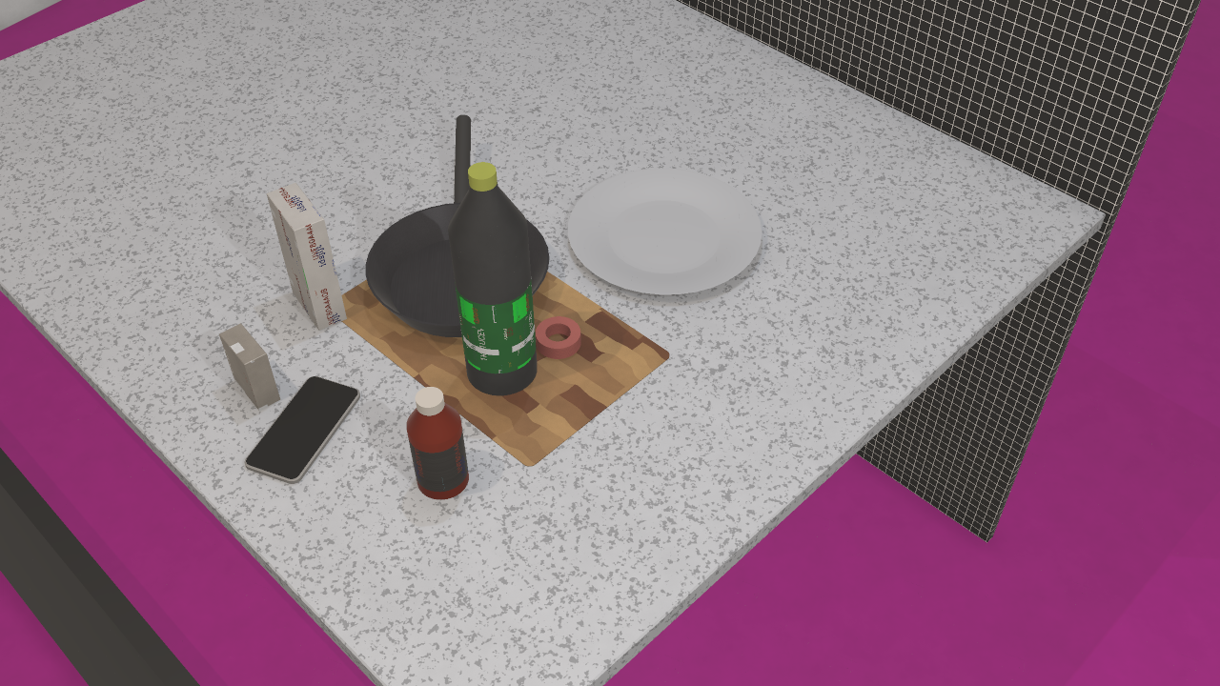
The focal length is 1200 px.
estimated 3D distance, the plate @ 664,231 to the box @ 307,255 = 0.50m.
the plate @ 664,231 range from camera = 1.68m.
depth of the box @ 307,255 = 1.46m.
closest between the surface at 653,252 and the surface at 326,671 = The surface at 653,252.
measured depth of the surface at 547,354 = 1.51m.
